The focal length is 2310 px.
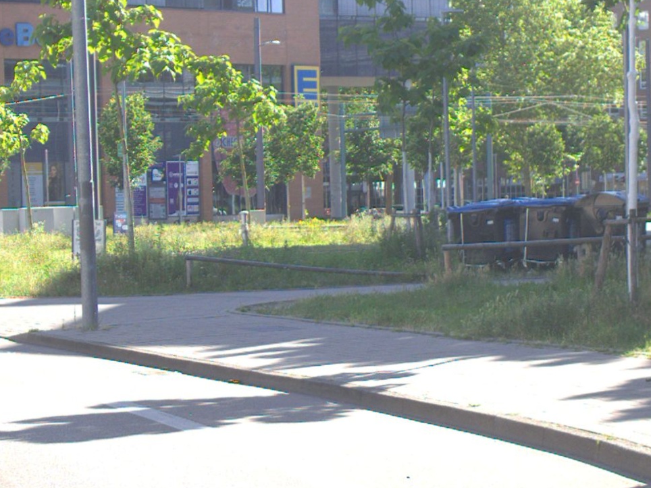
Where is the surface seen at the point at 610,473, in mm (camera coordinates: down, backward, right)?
(1270, -13003, 1585)

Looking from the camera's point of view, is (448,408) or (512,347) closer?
(448,408)

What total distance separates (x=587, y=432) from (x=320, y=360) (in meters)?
7.71

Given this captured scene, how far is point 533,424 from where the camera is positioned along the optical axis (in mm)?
15038

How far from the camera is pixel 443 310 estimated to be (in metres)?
26.2

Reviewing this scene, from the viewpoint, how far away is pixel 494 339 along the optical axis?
22906mm

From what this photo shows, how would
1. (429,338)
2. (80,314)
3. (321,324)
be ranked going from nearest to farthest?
(429,338) < (321,324) < (80,314)

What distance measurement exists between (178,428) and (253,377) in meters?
4.53

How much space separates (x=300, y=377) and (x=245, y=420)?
3.46 m

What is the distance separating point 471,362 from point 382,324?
18.3 ft

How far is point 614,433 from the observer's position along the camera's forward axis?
14.0 meters

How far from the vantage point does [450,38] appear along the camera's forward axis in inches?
1858

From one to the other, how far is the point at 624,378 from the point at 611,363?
57.6 inches

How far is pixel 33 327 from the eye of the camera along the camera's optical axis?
30.1 meters

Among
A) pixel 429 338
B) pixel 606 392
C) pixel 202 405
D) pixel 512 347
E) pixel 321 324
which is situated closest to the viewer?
pixel 606 392

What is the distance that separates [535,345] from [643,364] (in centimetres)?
265

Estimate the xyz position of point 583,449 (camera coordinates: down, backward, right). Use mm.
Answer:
(1218, -13920, 1542)

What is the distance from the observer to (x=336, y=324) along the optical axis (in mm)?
26157

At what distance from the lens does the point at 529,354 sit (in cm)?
2063

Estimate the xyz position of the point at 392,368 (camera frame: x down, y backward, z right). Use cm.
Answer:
(108, -2024, 58)

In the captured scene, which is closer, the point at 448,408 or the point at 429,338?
the point at 448,408

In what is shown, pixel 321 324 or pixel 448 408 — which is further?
pixel 321 324

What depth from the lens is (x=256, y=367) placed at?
2155 centimetres
